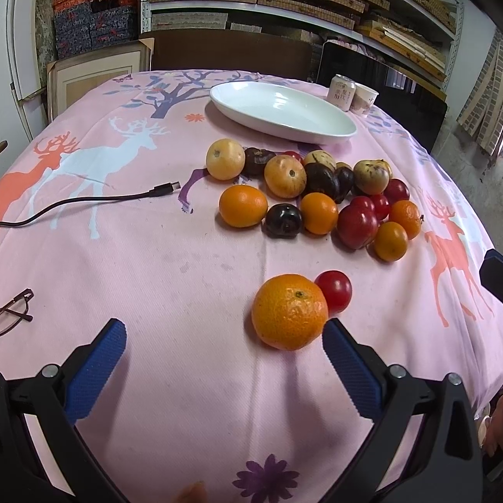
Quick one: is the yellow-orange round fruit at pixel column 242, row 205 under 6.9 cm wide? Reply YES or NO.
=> YES
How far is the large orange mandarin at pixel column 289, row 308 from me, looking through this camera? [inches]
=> 4.9 in
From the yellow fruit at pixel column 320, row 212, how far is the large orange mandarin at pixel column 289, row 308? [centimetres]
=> 10.1 cm
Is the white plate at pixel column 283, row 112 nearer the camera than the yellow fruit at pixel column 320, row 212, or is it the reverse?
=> the yellow fruit
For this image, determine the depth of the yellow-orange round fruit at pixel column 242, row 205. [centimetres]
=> 18.4 cm
